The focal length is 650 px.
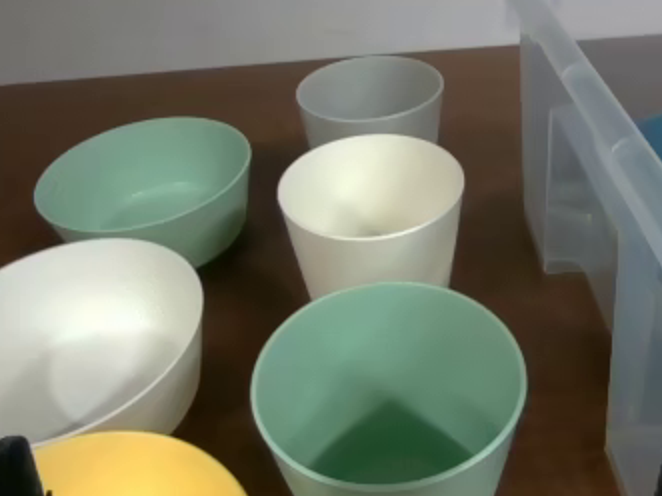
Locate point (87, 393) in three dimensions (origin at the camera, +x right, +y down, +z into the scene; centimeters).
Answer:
(-11.0, 6.6, 29.9)

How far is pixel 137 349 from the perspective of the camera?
316 mm

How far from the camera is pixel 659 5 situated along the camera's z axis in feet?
0.996

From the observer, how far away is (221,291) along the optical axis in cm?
35.1

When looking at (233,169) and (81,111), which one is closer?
(233,169)

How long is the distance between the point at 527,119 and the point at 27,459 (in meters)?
0.266

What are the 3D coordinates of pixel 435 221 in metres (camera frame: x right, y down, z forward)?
(0.039, -0.010, 0.240)

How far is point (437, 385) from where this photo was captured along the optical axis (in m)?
0.230

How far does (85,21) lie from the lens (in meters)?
0.587

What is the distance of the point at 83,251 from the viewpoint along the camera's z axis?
0.319 m

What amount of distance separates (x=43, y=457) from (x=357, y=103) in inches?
9.45

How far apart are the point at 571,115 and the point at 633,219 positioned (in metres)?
0.052

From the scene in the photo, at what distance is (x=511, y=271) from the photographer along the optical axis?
1.105 feet

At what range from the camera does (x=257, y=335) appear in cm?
32.2

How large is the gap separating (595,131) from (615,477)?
137 millimetres

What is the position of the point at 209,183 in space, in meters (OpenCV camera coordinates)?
(-0.078, -0.042, 0.424)

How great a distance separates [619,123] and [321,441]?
0.145m

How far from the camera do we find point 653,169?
0.160 meters

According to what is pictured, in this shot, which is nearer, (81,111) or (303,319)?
(303,319)

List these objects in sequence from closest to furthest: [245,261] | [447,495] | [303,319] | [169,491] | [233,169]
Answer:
1. [447,495]
2. [303,319]
3. [169,491]
4. [245,261]
5. [233,169]

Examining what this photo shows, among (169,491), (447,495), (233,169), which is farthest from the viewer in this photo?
(233,169)

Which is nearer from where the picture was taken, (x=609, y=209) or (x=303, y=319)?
(x=609, y=209)

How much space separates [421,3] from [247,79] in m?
0.166
